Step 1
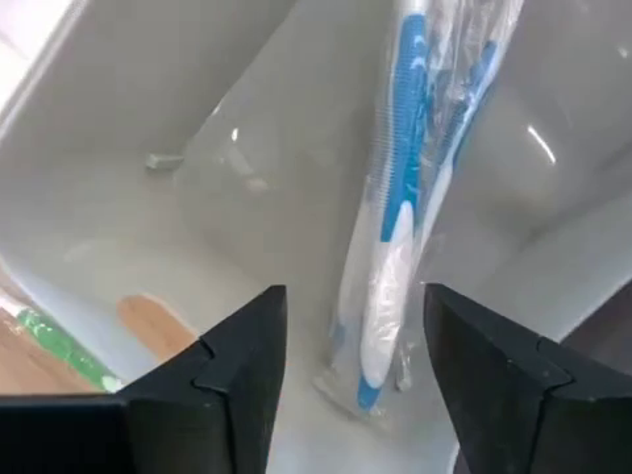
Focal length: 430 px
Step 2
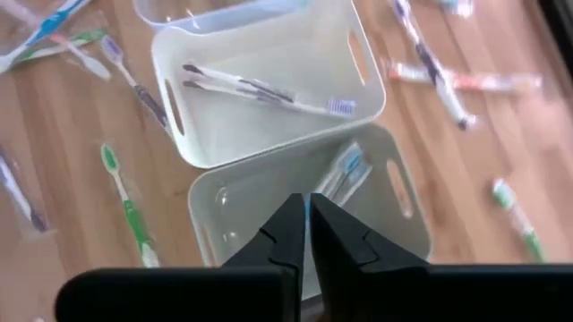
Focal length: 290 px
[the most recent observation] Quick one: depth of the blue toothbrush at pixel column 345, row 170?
roughly 28.5 centimeters
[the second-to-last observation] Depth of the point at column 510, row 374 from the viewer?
roughly 7.0 centimeters
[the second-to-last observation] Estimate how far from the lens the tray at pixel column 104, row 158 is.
roughly 13.1 centimeters
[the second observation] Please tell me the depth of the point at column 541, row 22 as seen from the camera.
roughly 38.9 centimeters
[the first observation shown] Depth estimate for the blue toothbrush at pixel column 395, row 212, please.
roughly 12.2 centimeters
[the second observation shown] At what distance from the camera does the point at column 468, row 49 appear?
roughly 37.6 centimeters
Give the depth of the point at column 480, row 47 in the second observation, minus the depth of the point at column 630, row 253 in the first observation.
26.8 centimeters
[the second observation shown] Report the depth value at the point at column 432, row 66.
roughly 36.3 centimeters
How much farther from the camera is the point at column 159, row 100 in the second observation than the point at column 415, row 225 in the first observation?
20.7 centimeters
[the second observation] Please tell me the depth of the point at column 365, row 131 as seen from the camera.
roughly 27.1 centimeters
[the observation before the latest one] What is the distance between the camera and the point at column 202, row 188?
roughly 17.4 centimeters
